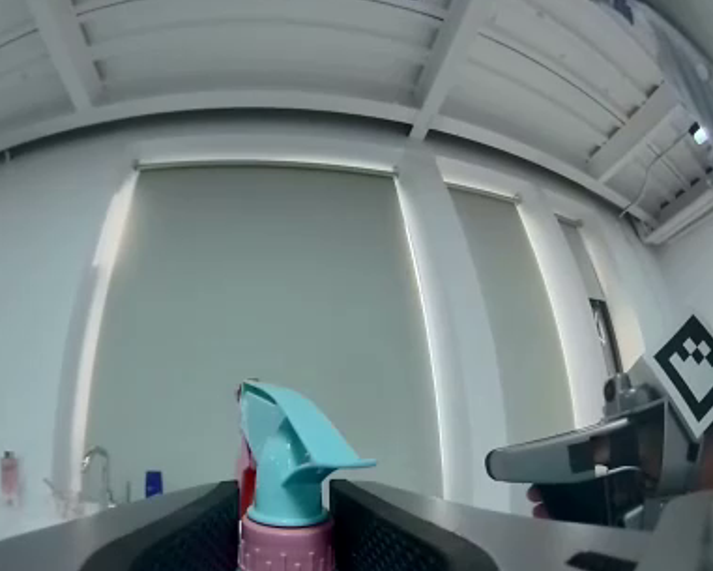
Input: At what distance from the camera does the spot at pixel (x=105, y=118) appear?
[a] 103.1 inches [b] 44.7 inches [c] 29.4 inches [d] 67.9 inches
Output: b
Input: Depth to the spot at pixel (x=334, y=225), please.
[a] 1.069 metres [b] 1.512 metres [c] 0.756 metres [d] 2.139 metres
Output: b
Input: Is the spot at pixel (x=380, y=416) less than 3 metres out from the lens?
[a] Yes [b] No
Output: a
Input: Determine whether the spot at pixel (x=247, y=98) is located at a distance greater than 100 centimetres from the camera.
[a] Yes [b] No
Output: a
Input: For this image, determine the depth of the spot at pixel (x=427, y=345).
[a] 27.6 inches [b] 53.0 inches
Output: b
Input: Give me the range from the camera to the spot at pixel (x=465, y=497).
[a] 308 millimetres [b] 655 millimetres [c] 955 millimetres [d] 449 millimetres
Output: c
